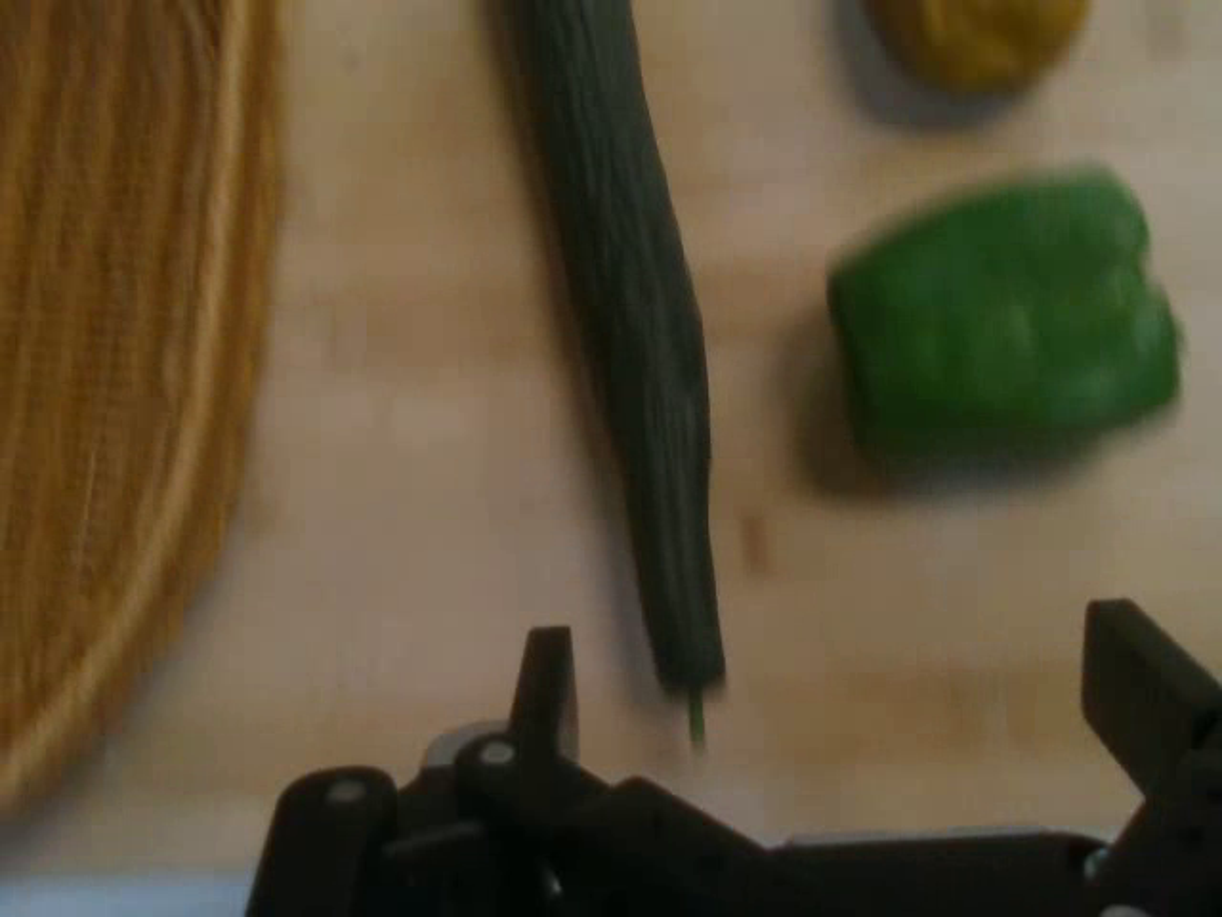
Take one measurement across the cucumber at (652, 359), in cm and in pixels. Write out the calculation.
True size ~ 3.6 cm
Endpoints: (586, 374), (703, 348)
Size in pixels = sqrt((703 - 586)**2 + (374 - 348)**2) = 120 px
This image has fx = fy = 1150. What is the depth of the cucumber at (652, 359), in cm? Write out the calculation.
Depth = focal length * true size / size in pixels = 1150 * 3.6 / 120 = 34.5 cm
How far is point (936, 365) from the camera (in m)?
0.286
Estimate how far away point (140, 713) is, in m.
0.344
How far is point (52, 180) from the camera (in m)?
0.362
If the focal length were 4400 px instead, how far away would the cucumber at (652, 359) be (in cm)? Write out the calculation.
Depth = focal length * true size / size in pixels = 4400 * 3.6 / 120 = 132.0 cm
